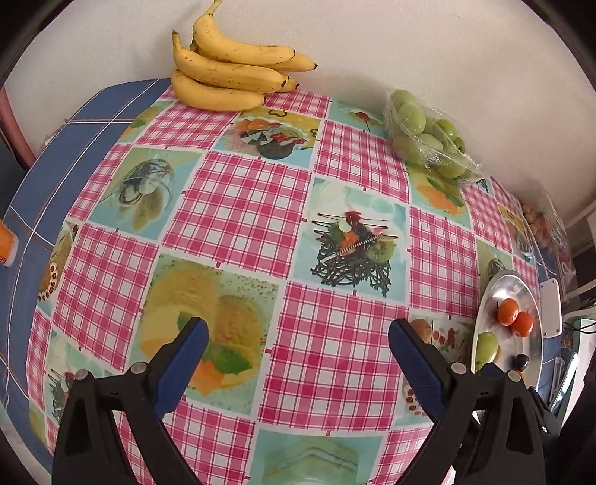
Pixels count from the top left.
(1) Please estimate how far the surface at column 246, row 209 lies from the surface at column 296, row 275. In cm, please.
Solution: 8.1
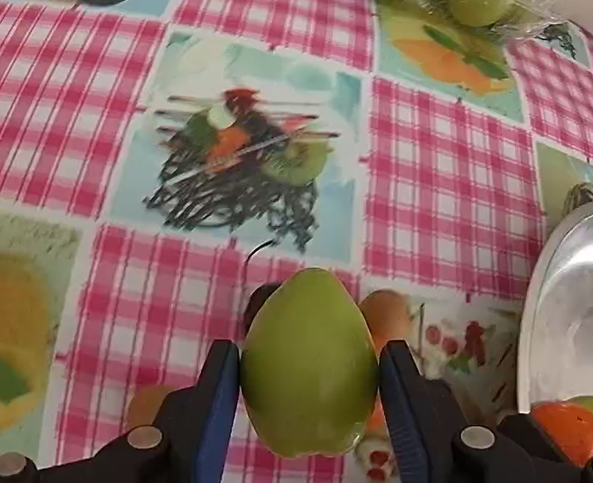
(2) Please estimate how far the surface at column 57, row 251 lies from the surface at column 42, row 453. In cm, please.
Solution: 8.7
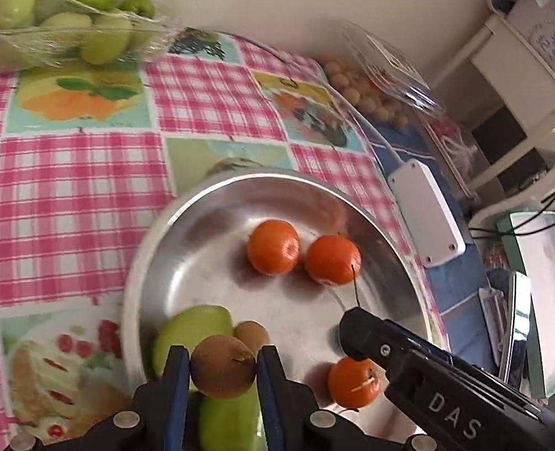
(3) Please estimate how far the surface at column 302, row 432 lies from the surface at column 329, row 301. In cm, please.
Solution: 19.1
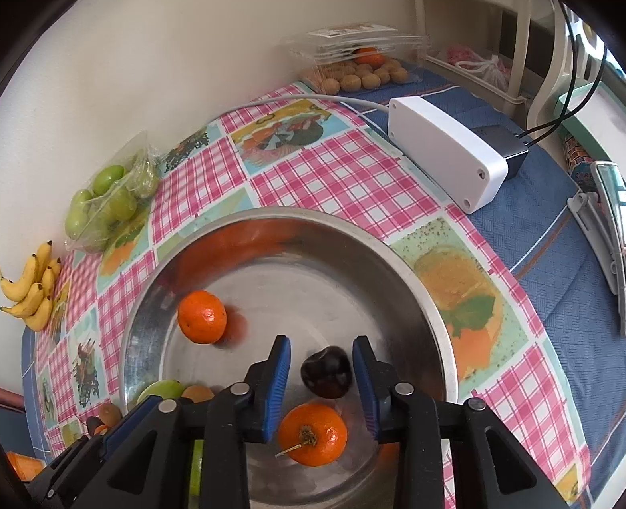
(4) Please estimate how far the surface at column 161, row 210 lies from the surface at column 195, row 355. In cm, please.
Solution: 18.0
